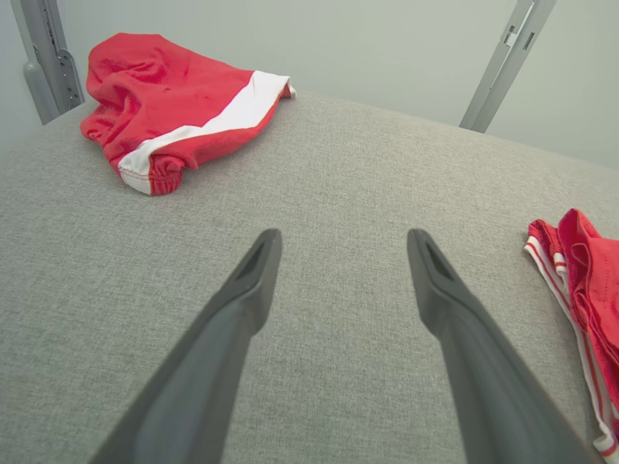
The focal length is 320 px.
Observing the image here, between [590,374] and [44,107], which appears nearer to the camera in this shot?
[590,374]

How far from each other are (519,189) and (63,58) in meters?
0.981

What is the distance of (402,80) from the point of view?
70.8 cm

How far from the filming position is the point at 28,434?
145 millimetres

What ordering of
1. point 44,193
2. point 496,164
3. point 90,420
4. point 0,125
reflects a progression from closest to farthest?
point 90,420 → point 44,193 → point 496,164 → point 0,125

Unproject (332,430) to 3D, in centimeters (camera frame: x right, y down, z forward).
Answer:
(1.2, 10.1, 16.1)

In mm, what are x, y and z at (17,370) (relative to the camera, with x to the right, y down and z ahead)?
(-142, 67, 157)

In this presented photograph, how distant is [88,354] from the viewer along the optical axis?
0.165 meters

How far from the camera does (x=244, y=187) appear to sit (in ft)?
0.845

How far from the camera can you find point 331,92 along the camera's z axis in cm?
74.4

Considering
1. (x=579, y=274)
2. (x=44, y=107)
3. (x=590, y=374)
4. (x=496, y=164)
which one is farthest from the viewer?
(x=44, y=107)

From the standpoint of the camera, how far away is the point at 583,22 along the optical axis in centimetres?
58.0

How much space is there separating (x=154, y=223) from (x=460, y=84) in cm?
74.3

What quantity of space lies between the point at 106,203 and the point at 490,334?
247 millimetres

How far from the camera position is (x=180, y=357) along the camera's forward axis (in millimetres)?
65

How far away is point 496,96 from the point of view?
0.706m

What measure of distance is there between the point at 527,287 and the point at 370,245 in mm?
125

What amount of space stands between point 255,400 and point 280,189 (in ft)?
0.515

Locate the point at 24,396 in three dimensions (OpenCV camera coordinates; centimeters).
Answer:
(-13.4, 7.7, 15.2)

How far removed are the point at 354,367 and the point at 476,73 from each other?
755mm

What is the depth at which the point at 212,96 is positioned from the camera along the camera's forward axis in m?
0.313

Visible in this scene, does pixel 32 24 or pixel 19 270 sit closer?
pixel 19 270

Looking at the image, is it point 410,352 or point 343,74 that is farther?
point 343,74
